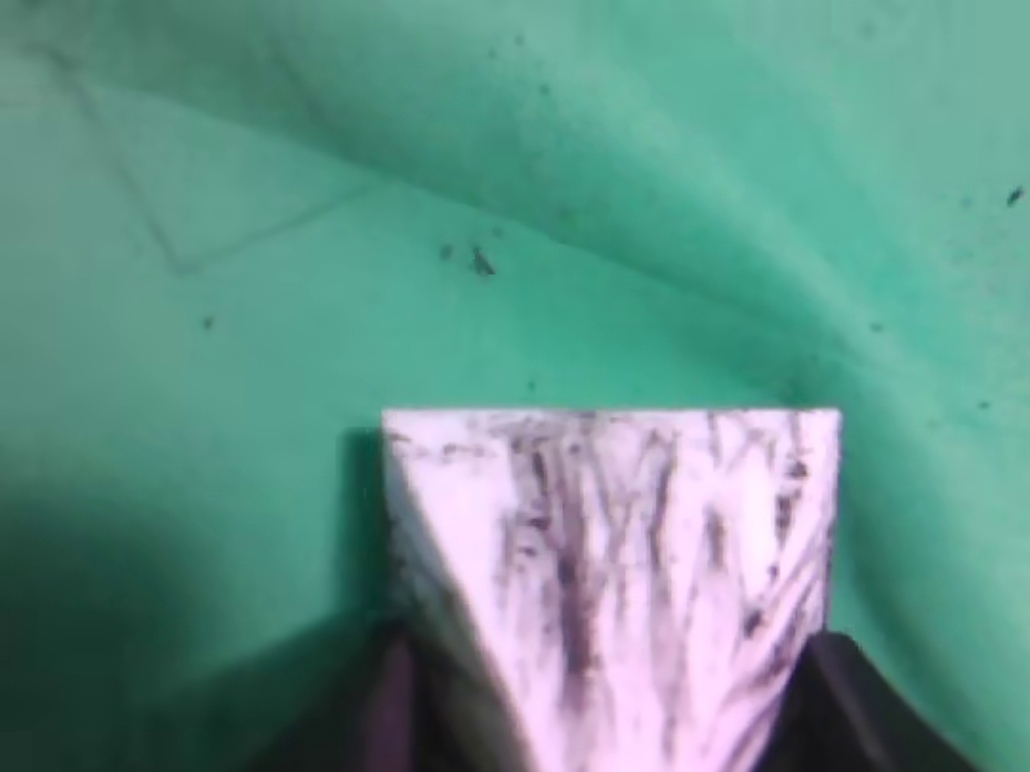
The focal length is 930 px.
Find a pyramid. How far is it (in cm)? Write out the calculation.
Location: (613, 572)
Edge pixels: (420, 662), (794, 662)
Size in the image = 794 - 420 = 374 px
Real size: about 4.5 cm
Depth = focal length * real size / size in the image = 930 * 4.5 / 374 = 11.2 cm
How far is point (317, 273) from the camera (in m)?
0.13
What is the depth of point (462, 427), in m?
0.12
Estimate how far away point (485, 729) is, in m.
0.10
